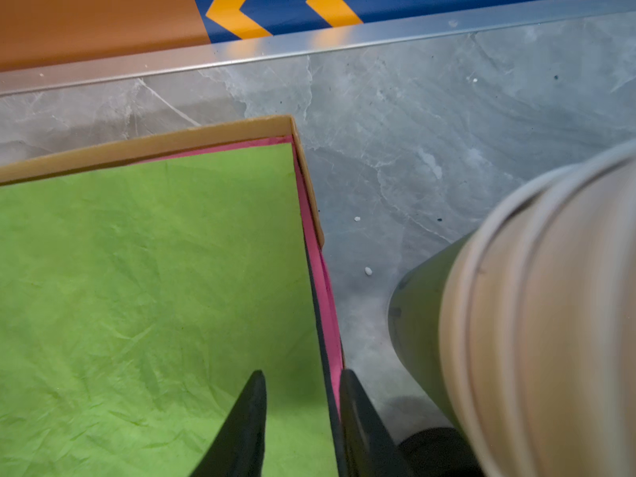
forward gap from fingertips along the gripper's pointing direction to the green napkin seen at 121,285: 4 centimeters.
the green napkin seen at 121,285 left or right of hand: Left.
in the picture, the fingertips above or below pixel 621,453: Above.
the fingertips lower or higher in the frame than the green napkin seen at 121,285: Lower.
